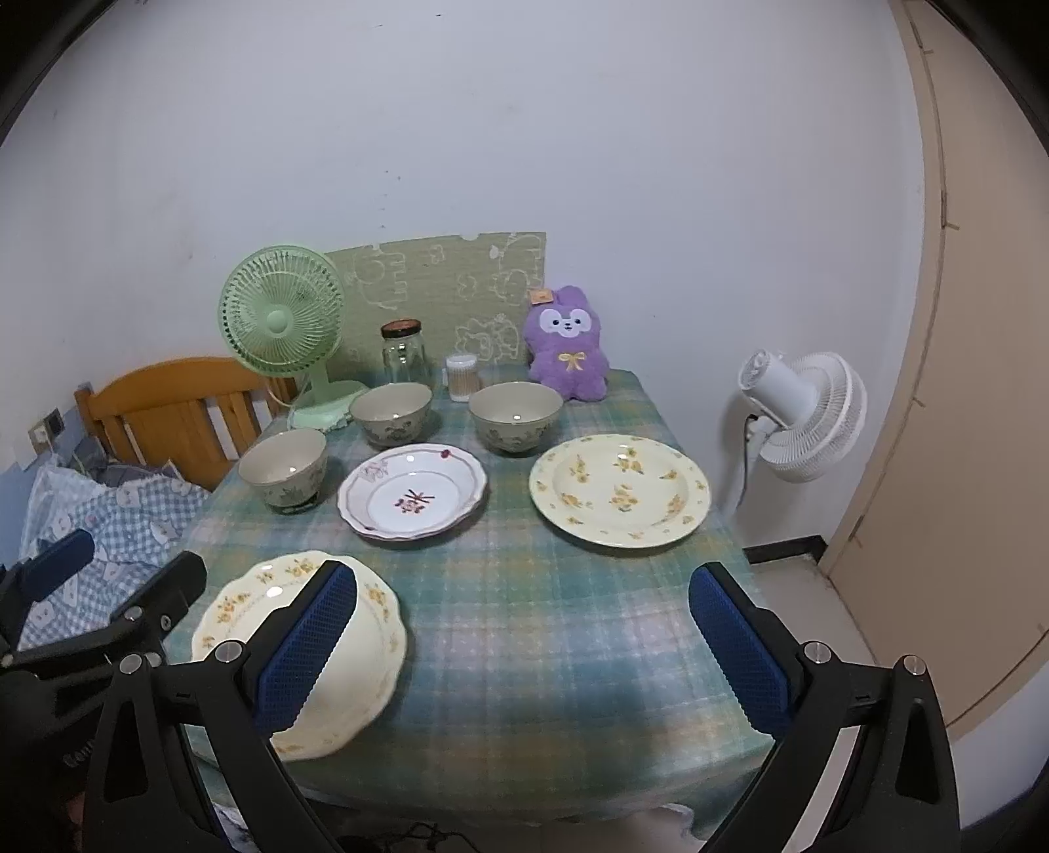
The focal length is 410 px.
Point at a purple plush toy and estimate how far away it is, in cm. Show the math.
Position in the image: (562, 330)
Edges: (532, 351), (598, 340)
Apparent span = √((598 − 532)² + (351 − 340)²) = 67 px
Actual span ≈ 11.6 cm
Distance from the camera = focal length × actual span / apparent span = 410 × 11.6 / 67 = 71.0 cm
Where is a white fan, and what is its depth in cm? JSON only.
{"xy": [810, 398], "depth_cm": 63.1}
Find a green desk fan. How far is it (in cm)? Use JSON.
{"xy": [282, 297], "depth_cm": 47.5}
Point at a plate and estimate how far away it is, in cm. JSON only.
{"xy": [610, 490], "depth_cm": 47.2}
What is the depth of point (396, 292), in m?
0.709
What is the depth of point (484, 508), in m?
0.457
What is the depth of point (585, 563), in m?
0.382
